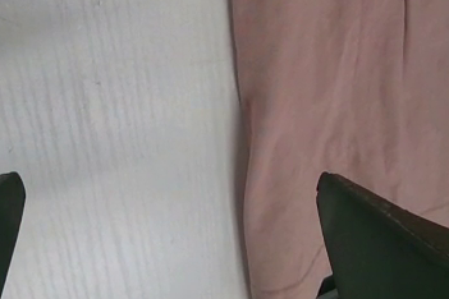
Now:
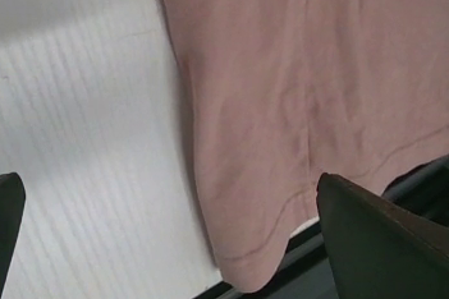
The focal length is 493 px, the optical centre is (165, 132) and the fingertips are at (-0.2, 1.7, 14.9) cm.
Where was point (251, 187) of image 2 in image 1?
[293, 224]
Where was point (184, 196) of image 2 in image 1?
[231, 228]
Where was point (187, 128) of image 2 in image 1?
[241, 164]
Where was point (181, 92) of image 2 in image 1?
[240, 130]
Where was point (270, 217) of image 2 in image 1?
[307, 257]
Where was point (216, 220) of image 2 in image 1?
[258, 252]
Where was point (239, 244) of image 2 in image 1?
[277, 278]
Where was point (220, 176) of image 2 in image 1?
[266, 211]
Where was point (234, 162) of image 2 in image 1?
[280, 199]
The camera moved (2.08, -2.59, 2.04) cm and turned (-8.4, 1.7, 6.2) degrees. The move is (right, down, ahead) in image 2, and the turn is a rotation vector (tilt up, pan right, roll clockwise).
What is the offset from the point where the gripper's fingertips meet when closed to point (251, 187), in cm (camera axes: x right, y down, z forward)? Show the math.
Match in image 1: (293, 224)
Lens distortion: small
With the camera's turn undone = (293, 224) rotated by (8.4, -1.7, -6.2) degrees = (281, 137)
Disparity in y = 137 − 187 = -50 px
Pixels from centre = 137 − 132 = 5 px
Depth = (focal length × move down − pixels from centre × move ahead) ÷ disparity = (493 × (-2.59) − 5 × 2.04) ÷ (-50) = (-1276.87 − 10.2) ÷ (-50) = -1287.07 ÷ (-50) = 25.7 cm
Right of the camera = (x − centre x) × depth ÷ focal length = (251 − 165) × 25.7 ÷ 493 = 4.5 cm
Down from the camera = (y − centre y) × depth ÷ focal length = (187 − 132) × 25.7 ÷ 493 = 2.9 cm
Offset = (right, down, depth) − fingertips = (4.5, 2.9, 25.7) − (-0.2, 1.7, 14.9) = (4.7, 1.2, 10.8) cm
Between the fingers? no
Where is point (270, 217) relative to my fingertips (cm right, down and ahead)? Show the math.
Match in image 1: (307, 257)
Lens distortion: small
With the camera's turn undone = (307, 257) rotated by (8.4, -1.7, -6.2) degrees = (297, 167)
Disparity in y = 167 − 217 = -50 px
Pixels from centre = 167 − 132 = 35 px
Depth = (focal length × move down − pixels from centre × move ahead) ÷ disparity = (493 × (-2.59) − 35 × 2.04) ÷ (-50) = (-1276.87 − 71.4) ÷ (-50) = -1348.27 ÷ (-50) = 27.0 cm
Right of the camera = (x − centre x) × depth ÷ focal length = (270 − 165) × 27.0 ÷ 493 = 5.8 cm
Down from the camera = (y − centre y) × depth ÷ focal length = (217 − 132) × 27.0 ÷ 493 = 4.7 cm
Offset = (right, down, depth) − fingertips = (5.8, 4.7, 27.0) − (-0.2, 1.7, 14.9) = (6.0, 3.0, 12.1) cm
Between the fingers? no
